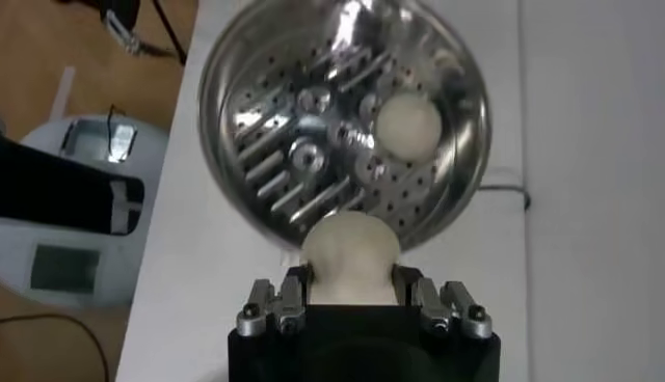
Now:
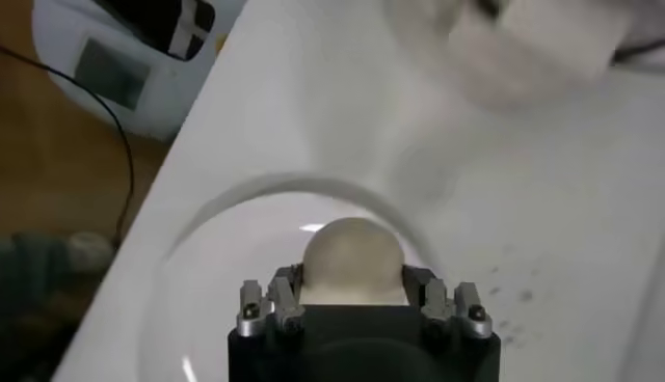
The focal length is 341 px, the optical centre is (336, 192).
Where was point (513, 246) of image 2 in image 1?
hidden
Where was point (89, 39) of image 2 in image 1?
[39, 244]
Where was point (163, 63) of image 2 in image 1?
[110, 243]
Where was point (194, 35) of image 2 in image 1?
[130, 210]
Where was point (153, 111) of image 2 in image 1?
[111, 287]
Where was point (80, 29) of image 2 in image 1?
[28, 239]
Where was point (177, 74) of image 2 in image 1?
[123, 247]
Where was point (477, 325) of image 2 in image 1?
on the gripper
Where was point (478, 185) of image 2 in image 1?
hidden
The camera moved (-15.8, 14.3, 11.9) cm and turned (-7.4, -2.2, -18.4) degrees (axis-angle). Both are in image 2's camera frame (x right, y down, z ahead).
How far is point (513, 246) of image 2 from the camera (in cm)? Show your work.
In image 1: hidden, so can't triangulate
Estimated depth ~ 40.6 cm
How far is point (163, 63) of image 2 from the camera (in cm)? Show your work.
In image 1: (110, 243)
Lens distortion: small
Without the rotation = (110, 243) rotated by (7.4, 2.2, 18.4) degrees = (130, 129)
Shift in y = 129 - 63 = 66 px
Pixels from centre = 129 - 192 = -63 px
Depth = (focal length * move down - pixels from centre * move ahead) / shift = (341 * 14.3 - (-63) * 11.9) / 66 = (4876.3 - (-749.7)) / 66 = 5626 / 66 = 85.2 cm
